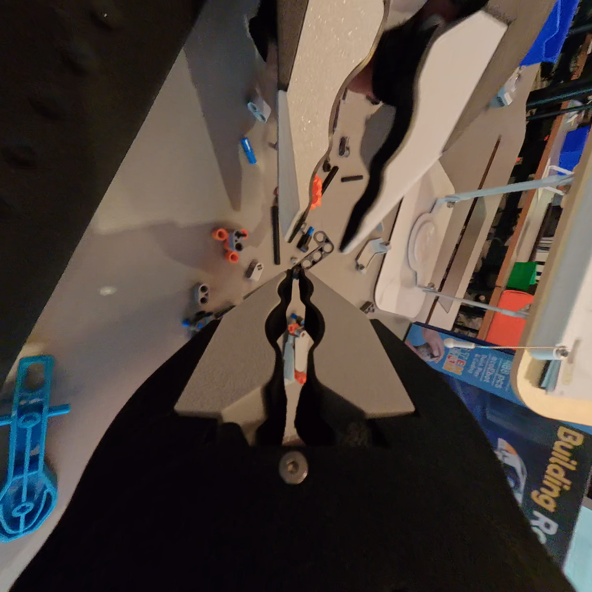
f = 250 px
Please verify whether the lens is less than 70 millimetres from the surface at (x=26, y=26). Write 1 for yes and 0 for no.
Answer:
0
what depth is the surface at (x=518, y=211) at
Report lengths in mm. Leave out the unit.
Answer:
1678
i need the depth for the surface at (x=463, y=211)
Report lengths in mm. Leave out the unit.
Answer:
474
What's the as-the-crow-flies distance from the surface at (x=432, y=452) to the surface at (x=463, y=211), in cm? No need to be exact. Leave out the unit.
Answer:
55
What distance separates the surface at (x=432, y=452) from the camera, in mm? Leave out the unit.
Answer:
56
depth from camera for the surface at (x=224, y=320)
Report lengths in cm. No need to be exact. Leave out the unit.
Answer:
9
